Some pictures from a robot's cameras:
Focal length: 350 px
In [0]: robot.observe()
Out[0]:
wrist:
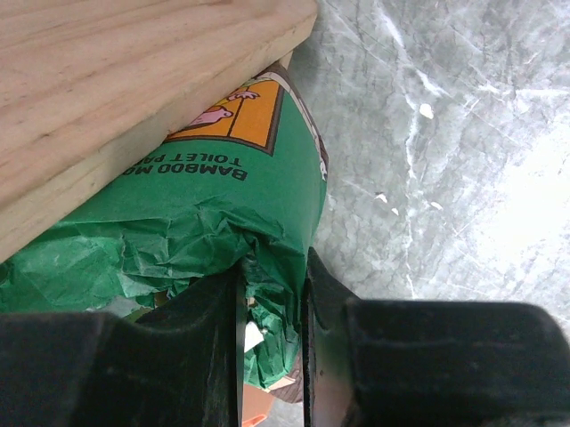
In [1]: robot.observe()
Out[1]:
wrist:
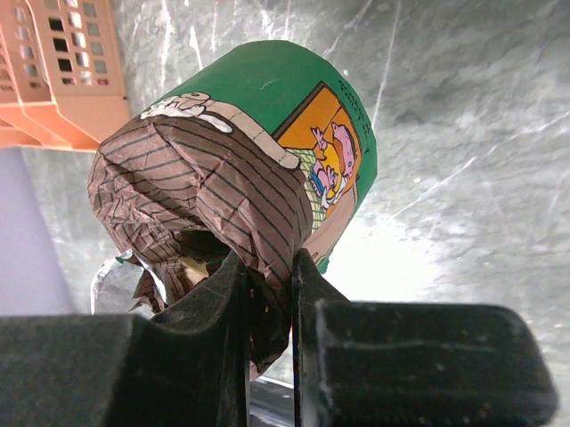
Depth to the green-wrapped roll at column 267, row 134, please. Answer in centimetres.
11.6 cm
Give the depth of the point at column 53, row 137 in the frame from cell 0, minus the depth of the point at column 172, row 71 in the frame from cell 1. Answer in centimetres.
-30.8 cm
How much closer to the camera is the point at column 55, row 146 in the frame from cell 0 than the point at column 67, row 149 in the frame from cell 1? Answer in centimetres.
39.7 cm
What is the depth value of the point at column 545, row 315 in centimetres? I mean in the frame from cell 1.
26.7 cm
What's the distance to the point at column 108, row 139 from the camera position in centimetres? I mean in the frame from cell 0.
9.7 cm
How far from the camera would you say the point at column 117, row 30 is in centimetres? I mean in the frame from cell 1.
42.4 cm
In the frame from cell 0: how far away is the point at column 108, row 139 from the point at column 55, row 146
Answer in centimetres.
1.3 cm
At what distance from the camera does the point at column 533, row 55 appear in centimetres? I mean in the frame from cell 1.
22.7 cm
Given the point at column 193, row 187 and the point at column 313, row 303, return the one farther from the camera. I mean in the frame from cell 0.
the point at column 193, row 187
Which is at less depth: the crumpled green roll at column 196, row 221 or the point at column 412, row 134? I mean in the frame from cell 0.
the crumpled green roll at column 196, row 221
